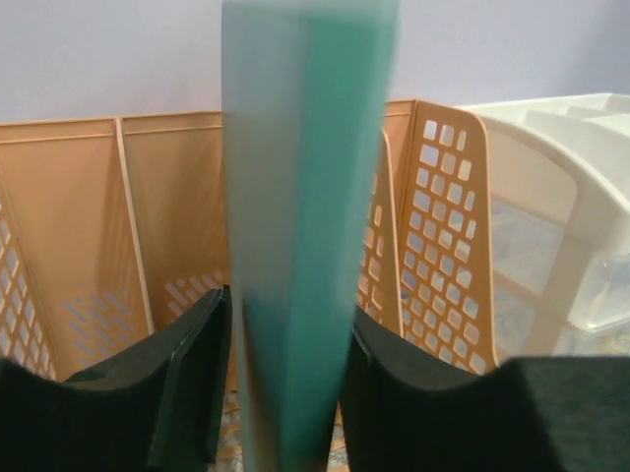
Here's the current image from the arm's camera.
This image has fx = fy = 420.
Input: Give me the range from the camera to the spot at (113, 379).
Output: Approx. 67 millimetres.
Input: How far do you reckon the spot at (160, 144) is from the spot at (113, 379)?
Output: Approx. 253 millimetres.
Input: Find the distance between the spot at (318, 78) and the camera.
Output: Approx. 61 millimetres.
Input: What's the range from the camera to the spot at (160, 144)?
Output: Approx. 291 millimetres.
